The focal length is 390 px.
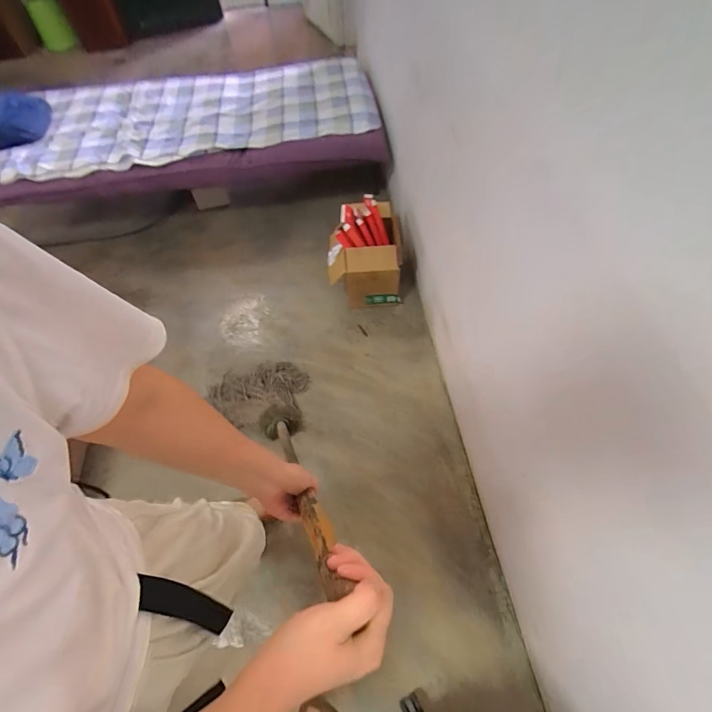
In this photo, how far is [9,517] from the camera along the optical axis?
8.86 inches

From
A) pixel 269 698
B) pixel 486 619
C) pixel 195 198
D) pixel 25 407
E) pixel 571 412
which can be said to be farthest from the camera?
pixel 195 198

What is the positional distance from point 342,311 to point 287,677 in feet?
4.683

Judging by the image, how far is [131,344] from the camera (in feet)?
1.095

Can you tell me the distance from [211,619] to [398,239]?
1384 millimetres

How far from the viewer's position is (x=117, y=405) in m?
0.322

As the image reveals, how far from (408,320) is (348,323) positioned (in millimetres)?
244

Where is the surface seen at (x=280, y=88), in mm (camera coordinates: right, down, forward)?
(-383, -1362, 2001)

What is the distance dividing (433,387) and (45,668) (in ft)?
4.376

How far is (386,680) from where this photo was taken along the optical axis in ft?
3.359

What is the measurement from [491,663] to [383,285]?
1.245 metres

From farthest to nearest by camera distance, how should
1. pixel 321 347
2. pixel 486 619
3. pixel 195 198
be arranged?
pixel 195 198, pixel 321 347, pixel 486 619

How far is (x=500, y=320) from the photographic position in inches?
57.93

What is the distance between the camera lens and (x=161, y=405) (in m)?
0.405

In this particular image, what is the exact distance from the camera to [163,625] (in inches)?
15.62

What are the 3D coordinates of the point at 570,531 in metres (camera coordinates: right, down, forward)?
(0.619, 0.507, 1.137)

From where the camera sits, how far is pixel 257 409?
138.4 centimetres

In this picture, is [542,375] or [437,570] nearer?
[437,570]

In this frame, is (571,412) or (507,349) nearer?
(571,412)

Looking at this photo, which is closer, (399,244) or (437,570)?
(437,570)

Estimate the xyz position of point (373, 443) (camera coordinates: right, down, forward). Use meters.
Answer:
(0.061, 0.306, 1.383)

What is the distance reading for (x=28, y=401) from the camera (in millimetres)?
229

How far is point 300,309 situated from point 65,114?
58.67 inches
